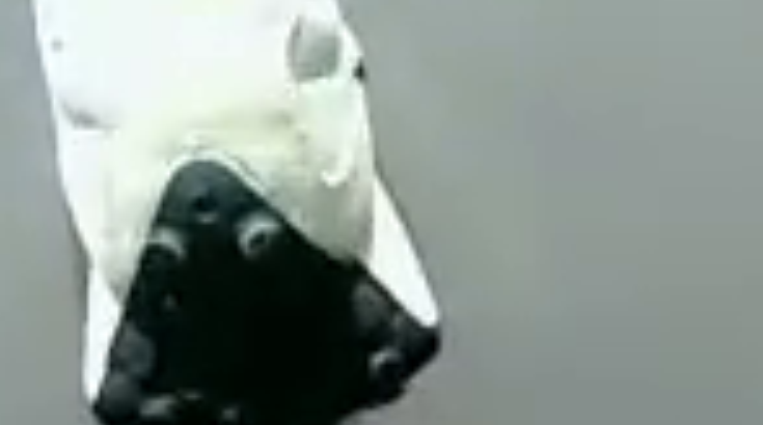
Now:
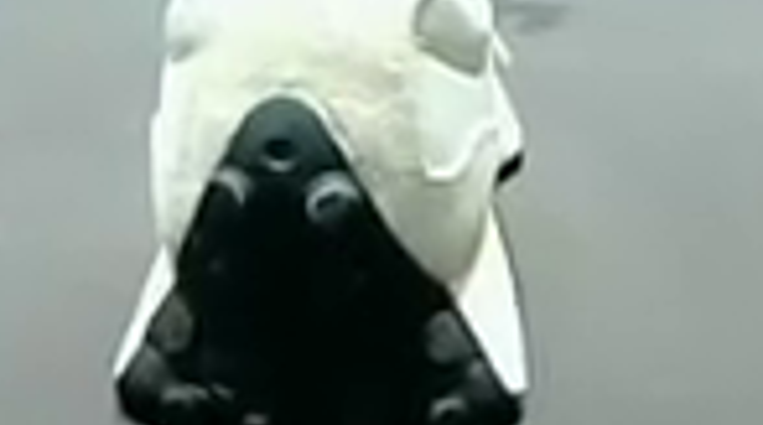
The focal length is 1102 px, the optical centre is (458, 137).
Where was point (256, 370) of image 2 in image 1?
[215, 372]
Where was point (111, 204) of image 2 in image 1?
[7, 195]
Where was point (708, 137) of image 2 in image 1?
out of view
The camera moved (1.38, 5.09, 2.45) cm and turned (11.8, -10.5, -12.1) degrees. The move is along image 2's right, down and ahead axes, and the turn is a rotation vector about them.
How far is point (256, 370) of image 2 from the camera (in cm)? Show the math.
Same point in image 1: (215, 372)
Lens distortion: too large to triangulate
Depth by eye ≈ 21.3 cm
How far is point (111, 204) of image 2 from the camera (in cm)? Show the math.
Same point in image 1: (7, 195)
Lens distortion: too large to triangulate
Depth by eye ≈ 35.4 cm
